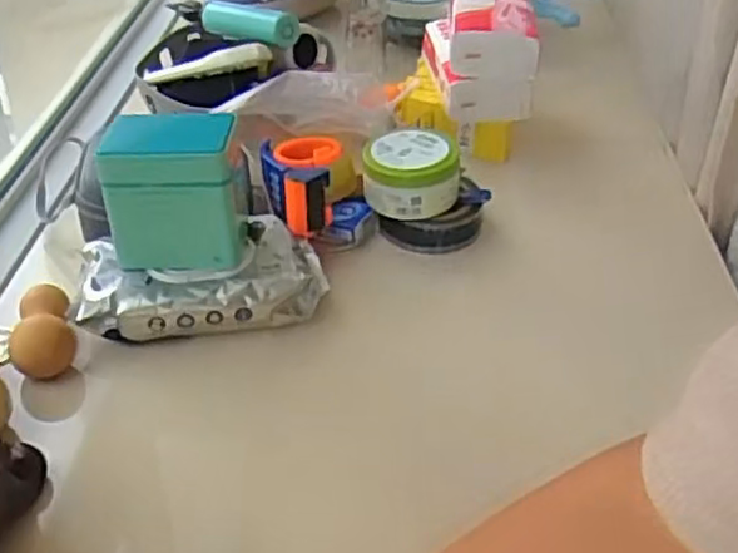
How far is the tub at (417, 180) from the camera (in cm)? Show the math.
Endpoints: (362, 175), (461, 175)
Real span ≈ 9.9 cm
Apparent span = 461 − 362 = 99 px
Focal length ≈ 860 px
Depth = focal length × real span ÷ apparent span = 860 × 9.9 ÷ 99 = 86.0 cm
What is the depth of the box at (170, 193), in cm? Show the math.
Endpoints: (170, 113), (170, 273)
Real span ≈ 14.5 cm
Apparent span = 273 − 113 = 160 px
Depth = focal length × real span ÷ apparent span = 860 × 14.5 ÷ 160 = 77.9 cm
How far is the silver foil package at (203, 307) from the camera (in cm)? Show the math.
Endpoints: (74, 307), (323, 268)
Real span ≈ 23.3 cm
Apparent span = √((323 − 74)² + (307 − 268)²) = 252 px
Depth = focal length × real span ÷ apparent span = 860 × 23.3 ÷ 252 = 79.5 cm
